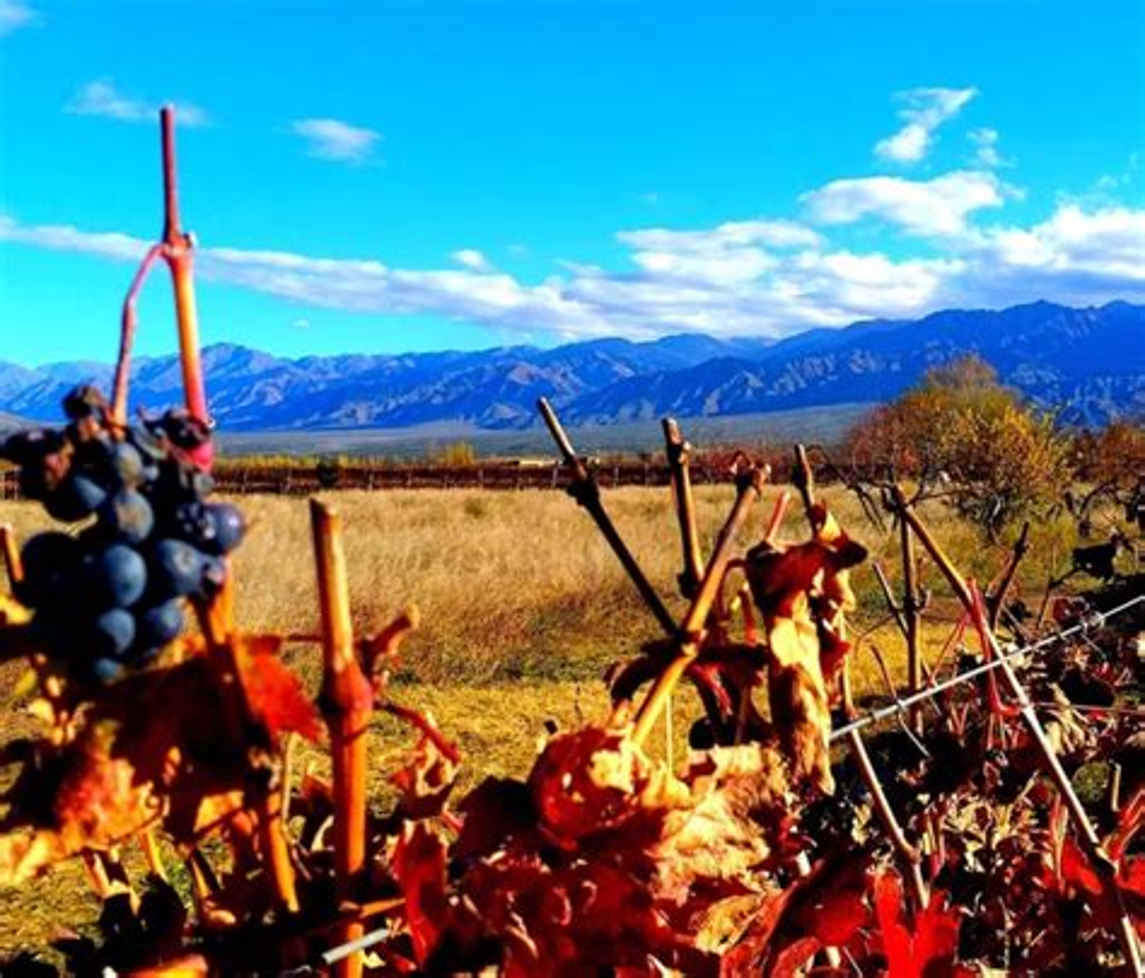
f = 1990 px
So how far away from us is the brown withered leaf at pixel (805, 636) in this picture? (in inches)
34.7 inches
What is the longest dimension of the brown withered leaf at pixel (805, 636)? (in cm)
12.0 centimetres
